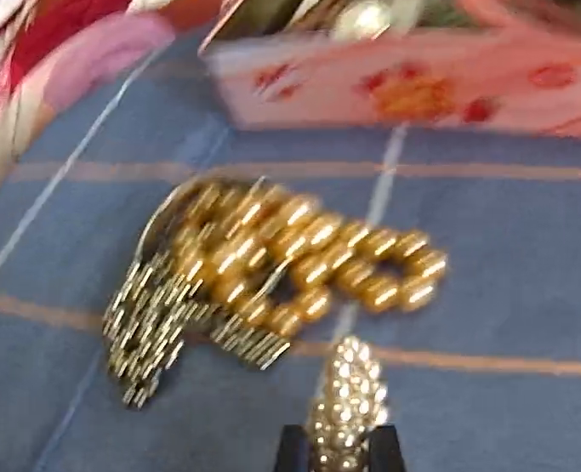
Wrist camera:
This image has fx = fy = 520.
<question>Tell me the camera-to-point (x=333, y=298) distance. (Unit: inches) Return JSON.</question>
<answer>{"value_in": 6.9}</answer>
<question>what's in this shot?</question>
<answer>A blurry wrist-cam view of beaded jewellery on a blue cloth with orange and white lines, with a pink floral box behind it and dark gripper tips at the bottom edge.</answer>
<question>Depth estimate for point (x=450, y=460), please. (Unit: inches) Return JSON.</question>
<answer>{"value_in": 4.9}</answer>
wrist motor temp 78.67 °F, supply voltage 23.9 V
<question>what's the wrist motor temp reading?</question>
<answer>The wrist motor is at 78.67 °F.</answer>
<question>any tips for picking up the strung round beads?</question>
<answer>Grip them gently and lift slowly so the string doesn't snag or snap.</answer>
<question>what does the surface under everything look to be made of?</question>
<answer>It looks like woven fabric.</answer>
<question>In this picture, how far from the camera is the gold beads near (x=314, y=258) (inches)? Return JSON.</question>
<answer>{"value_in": 6.8}</answer>
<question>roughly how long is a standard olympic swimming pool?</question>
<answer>50 metres</answer>
